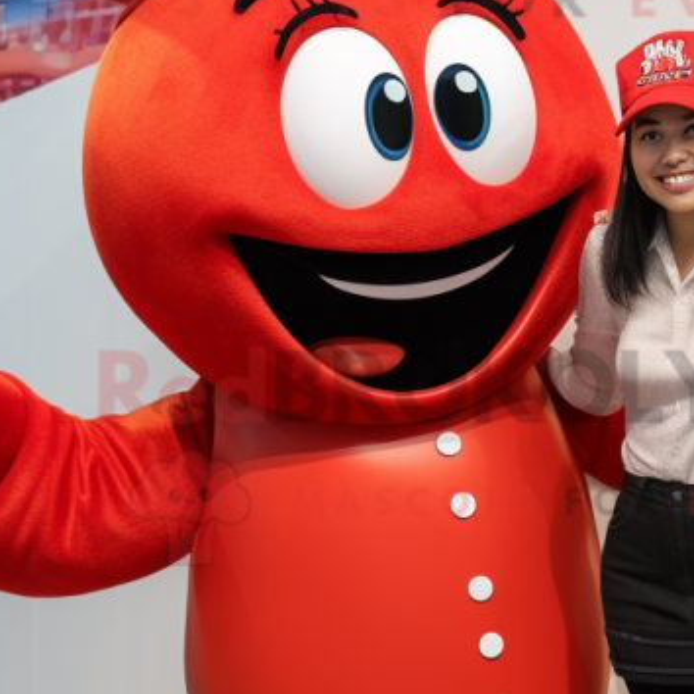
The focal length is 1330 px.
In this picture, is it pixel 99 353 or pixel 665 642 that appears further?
pixel 99 353

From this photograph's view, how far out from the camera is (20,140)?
3862 mm

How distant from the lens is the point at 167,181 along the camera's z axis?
5.83 feet

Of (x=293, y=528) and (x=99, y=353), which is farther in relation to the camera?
(x=99, y=353)

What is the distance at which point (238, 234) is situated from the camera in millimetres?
1791

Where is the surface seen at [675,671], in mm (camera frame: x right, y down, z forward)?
(457, 453, 1809)

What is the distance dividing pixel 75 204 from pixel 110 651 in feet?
4.00

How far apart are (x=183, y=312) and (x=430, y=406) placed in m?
0.36

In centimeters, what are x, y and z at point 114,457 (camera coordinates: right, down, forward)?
(-34, 16, 200)

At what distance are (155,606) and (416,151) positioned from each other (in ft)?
7.02

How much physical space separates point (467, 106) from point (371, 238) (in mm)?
220

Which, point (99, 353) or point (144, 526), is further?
point (99, 353)

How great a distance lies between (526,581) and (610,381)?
35 cm

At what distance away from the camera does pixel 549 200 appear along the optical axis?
6.08 feet

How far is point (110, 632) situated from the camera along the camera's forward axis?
3.68m

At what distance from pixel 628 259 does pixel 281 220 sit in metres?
0.50

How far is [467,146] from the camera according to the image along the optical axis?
179 cm

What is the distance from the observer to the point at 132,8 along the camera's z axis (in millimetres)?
1989

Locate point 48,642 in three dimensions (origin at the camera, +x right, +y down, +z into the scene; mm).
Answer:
(-838, 835, 3830)

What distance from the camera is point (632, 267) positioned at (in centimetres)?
187

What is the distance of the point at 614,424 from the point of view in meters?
2.12
